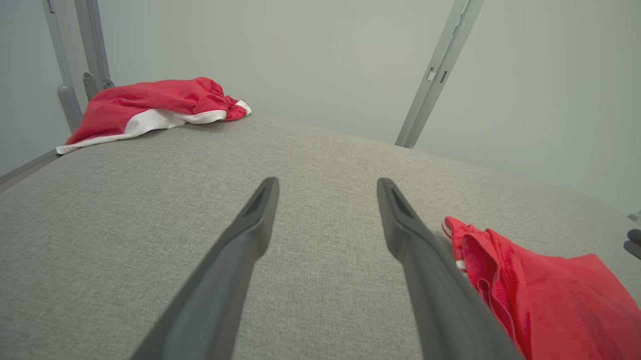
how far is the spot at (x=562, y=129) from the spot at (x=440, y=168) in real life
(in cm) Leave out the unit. 61.6
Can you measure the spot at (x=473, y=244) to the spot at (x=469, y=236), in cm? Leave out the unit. 0.9
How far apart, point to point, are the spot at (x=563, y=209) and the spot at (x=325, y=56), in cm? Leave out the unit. 61.6
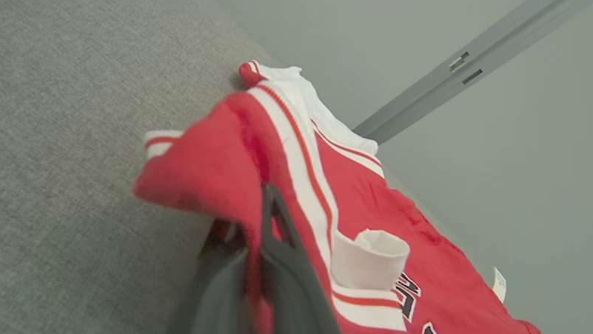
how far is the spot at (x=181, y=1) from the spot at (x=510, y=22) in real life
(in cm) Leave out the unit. 53.5
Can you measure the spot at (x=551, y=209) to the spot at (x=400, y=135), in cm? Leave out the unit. 35.7
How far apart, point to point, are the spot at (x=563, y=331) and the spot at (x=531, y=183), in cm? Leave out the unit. 53.3
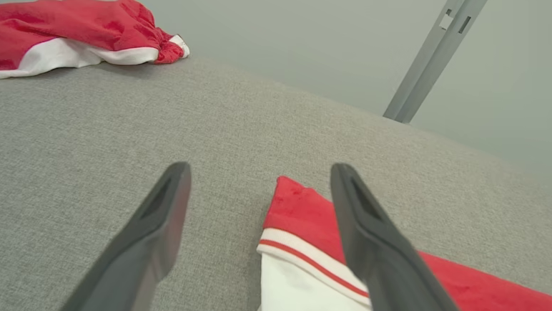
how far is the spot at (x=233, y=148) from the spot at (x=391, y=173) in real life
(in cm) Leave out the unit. 17.4
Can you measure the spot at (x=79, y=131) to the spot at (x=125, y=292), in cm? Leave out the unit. 24.4
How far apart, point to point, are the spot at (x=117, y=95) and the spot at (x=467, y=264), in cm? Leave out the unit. 34.8
